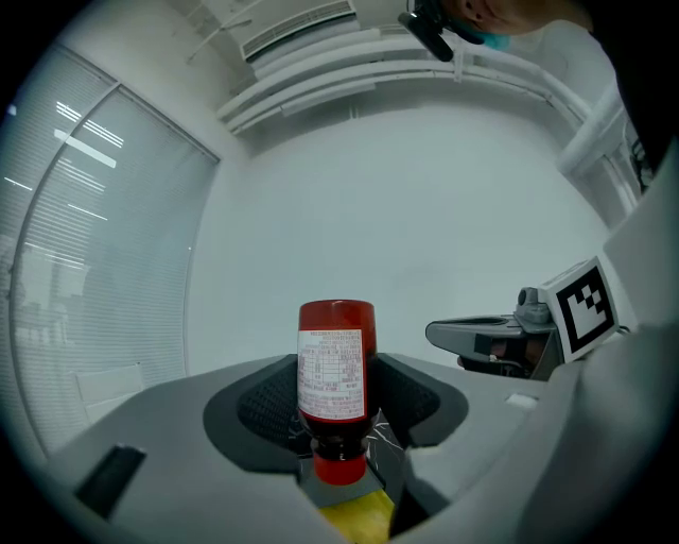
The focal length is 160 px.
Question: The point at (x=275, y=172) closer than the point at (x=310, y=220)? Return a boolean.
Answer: false

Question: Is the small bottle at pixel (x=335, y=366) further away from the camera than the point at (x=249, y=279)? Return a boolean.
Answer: false

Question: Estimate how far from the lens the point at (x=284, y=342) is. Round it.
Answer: ~83 centimetres

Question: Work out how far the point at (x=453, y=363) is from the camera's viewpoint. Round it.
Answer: ~59 centimetres

